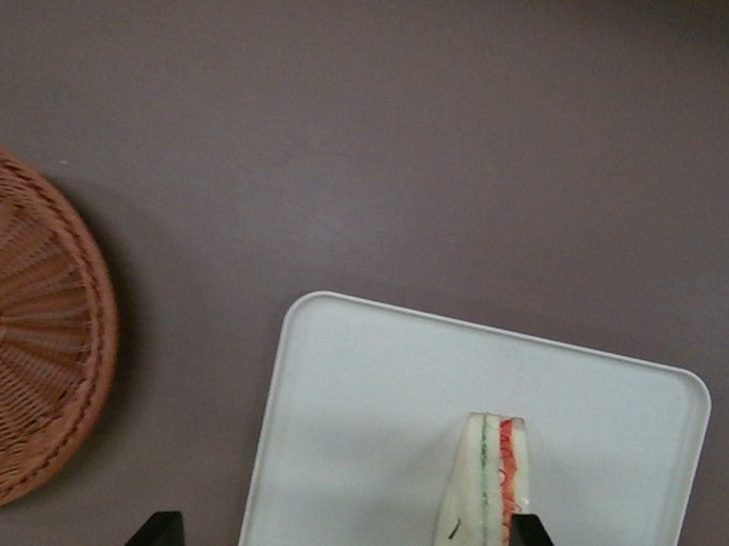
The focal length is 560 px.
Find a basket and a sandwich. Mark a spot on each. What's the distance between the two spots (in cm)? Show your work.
Basket: at (3, 379), depth ≈ 45.2 cm
Sandwich: at (482, 496), depth ≈ 45.1 cm
Gap across the image ≈ 40.4 cm
Depth gap = 45.2 − 45.1 = 0.1 cm
Straight-line distance = √(gap across the image² + depth gap²) = √(40.4² + 0.1²) = 40.4 cm
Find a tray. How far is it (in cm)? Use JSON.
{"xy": [360, 422], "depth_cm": 47.8}
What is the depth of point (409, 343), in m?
0.476
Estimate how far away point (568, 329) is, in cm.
48.1
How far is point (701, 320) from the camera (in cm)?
48.4
